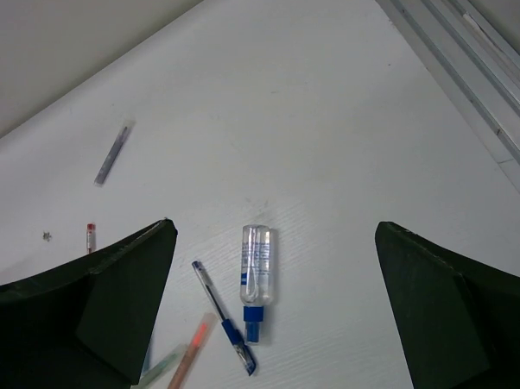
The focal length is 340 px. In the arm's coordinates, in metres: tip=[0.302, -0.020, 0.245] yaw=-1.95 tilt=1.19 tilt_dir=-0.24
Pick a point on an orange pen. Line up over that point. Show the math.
Orange pen: at (208, 320)
Spot straight below the gripper: (355, 264)
Error right in the picture ≈ -0.179 m
Error up in the picture ≈ -0.061 m
Picture right, in the arm's axes = (cos(yaw), sin(yaw)) = (cos(-1.95), sin(-1.95)) = (-0.370, -0.929)
Picture up, in the arm's axes = (-sin(yaw), cos(yaw)) = (0.929, -0.370)
Move = error right × picture right + error up × picture up = -0.179 × (-0.370, -0.929) + (-0.061) × (0.929, -0.370) = (0.010, 0.189) m
Target = tip + move = (0.302, -0.020) + (0.010, 0.189) = (0.312, 0.169) m
Length of the move = √(0.010² + 0.189²) = 0.189 m
Lined up before moving (within 0.02 m)? 0.189 ≥ 0.02, so no
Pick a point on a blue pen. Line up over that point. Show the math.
Blue pen: at (237, 341)
Spot straight below the gripper: (355, 264)
Error right in the picture ≈ -0.138 m
Error up in the picture ≈ -0.082 m
Picture right, in the arm's axes = (cos(yaw), sin(yaw)) = (cos(-1.95), sin(-1.95)) = (-0.370, -0.929)
Picture up, in the arm's axes = (-sin(yaw), cos(yaw)) = (0.929, -0.370)
Move = error right × picture right + error up × picture up = -0.138 × (-0.370, -0.929) + (-0.082) × (0.929, -0.370) = (-0.025, 0.159) m
Target = tip + move = (0.302, -0.020) + (-0.025, 0.159) = (0.277, 0.139) m
Length of the move = √((-0.025)² + 0.159²) = 0.161 m
Lined up before moving (within 0.02 m)? 0.161 ≥ 0.02, so no
